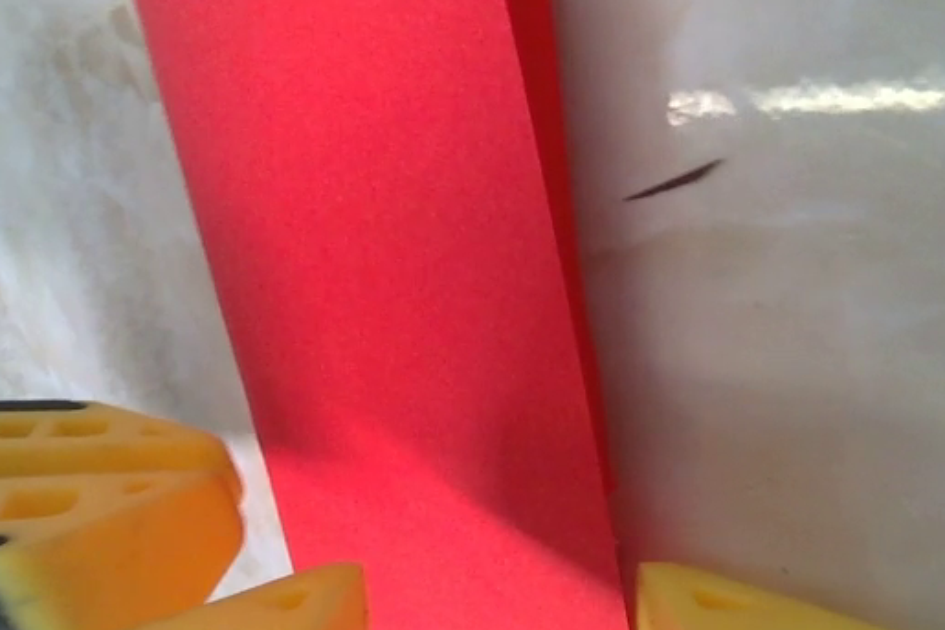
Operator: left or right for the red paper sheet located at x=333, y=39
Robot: left
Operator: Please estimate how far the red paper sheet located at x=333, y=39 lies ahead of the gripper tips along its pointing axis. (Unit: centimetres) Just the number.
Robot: 4
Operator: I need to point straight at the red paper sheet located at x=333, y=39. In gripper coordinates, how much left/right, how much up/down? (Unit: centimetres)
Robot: 2 left; 6 up
